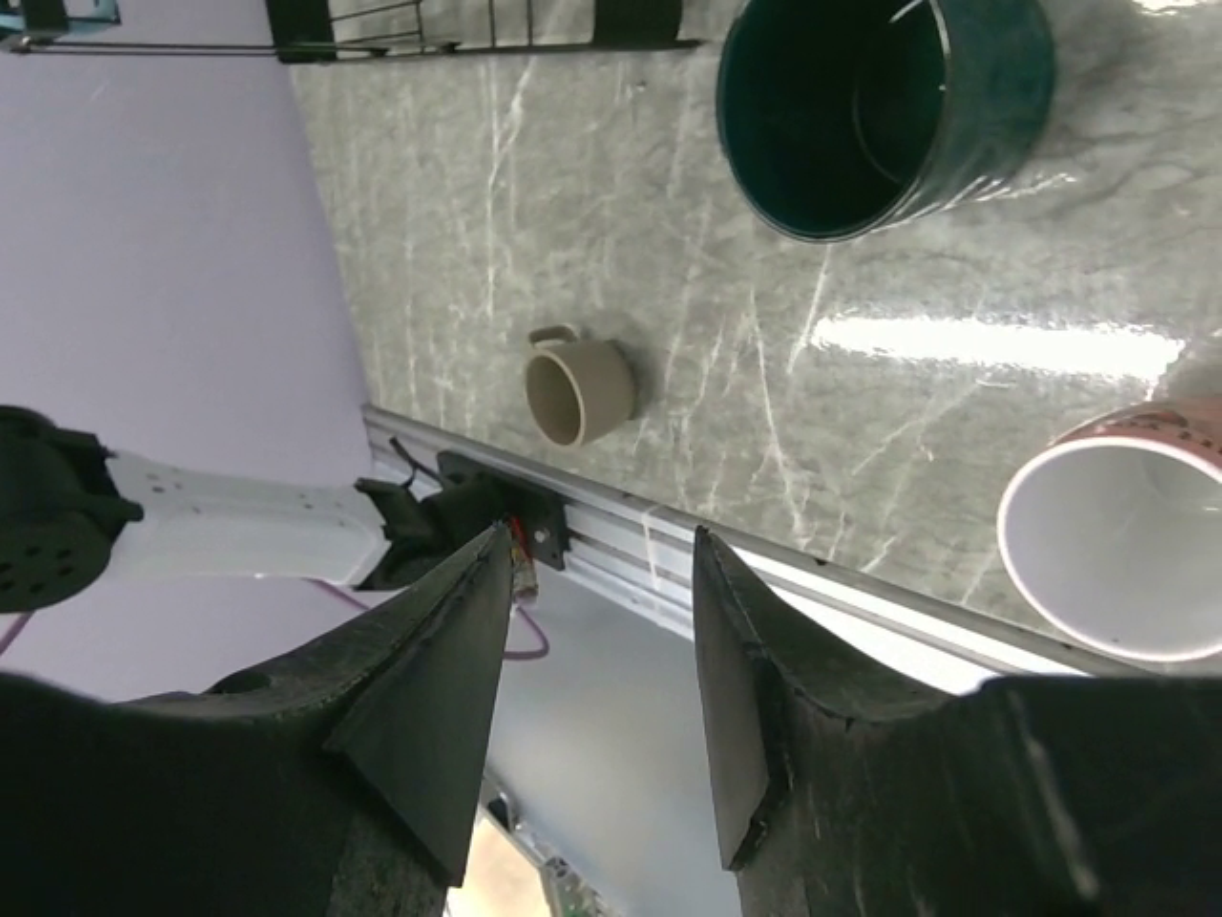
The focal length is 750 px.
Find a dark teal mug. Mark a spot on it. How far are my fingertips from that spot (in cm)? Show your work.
Where the fingertips would meet: pixel (598, 547), depth ≈ 14.9 cm
Dark teal mug: pixel (871, 113), depth ≈ 30.5 cm
Ahead = object depth − fingertip depth = 30.5 − 14.9 = 15.6 cm
Right of the fingertips ≈ 10.6 cm
Down from the fingertips ≈ -15.8 cm
Straight-line distance = √(ahead² + right² + down²) = √(15.6² + 10.6² + (-15.8)²) = 24.6 cm
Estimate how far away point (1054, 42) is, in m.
0.26
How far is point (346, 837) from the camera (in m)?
0.07
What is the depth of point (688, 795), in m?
0.60
